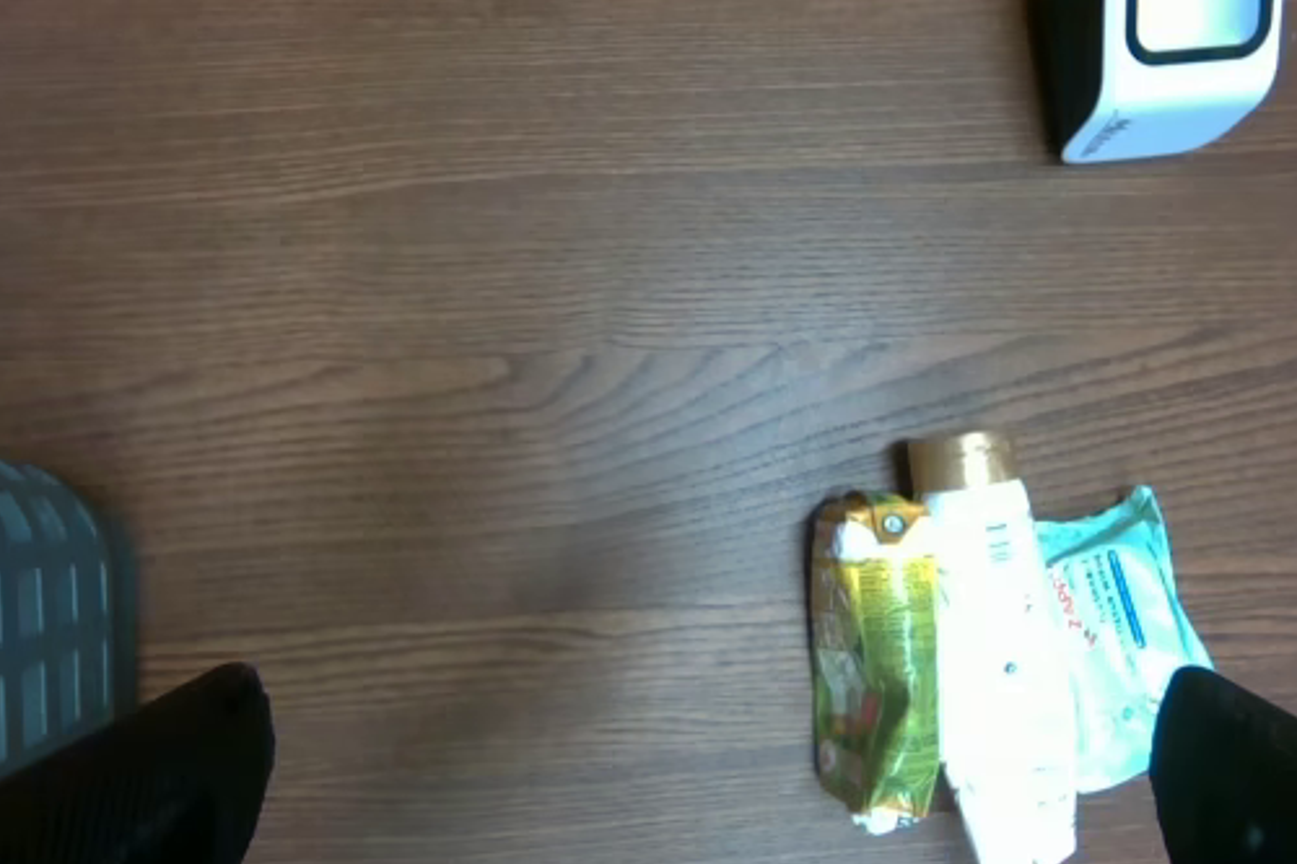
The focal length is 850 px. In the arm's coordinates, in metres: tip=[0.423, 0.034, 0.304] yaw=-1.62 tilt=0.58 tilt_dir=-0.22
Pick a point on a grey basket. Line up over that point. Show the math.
Grey basket: pixel (1, 595)
Where the gripper would land: (623, 558)
Offset right in the picture ≈ -0.212 m
Offset up in the picture ≈ -0.008 m
Picture right, in the arm's axes = (cos(yaw), sin(yaw)) = (cos(-1.62), sin(-1.62)) = (-0.049, -0.999)
Picture up, in the arm's axes = (-sin(yaw), cos(yaw)) = (0.999, -0.049)
Move = offset right × picture right + offset up × picture up = -0.212 × (-0.049, -0.999) + (-0.008) × (0.999, -0.049) = (0.002, 0.212) m
New position = tip + move = (0.423, 0.034) + (0.002, 0.212) = (0.425, 0.246) m
Distance to move = √(0.002² + 0.212²) = 0.212 m
Lined up before moving (within 0.02 m)? 0.212 ≥ 0.02, so no
